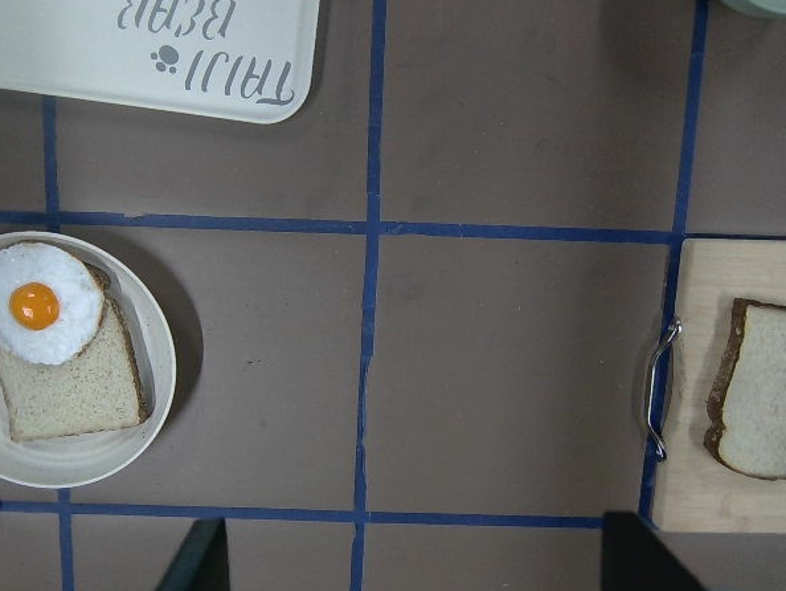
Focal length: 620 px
Taking the bread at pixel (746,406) as the reference point, is the fried egg to the right or to the left in the picture?
A. right
B. left
Answer: B
gripper goes 15 cm forward, fingertips past the fried egg?
A. Yes
B. No
Answer: B
Relative to the photo, should the fried egg be pushed down or up so it arrives at the bread?
A. down
B. up
Answer: A
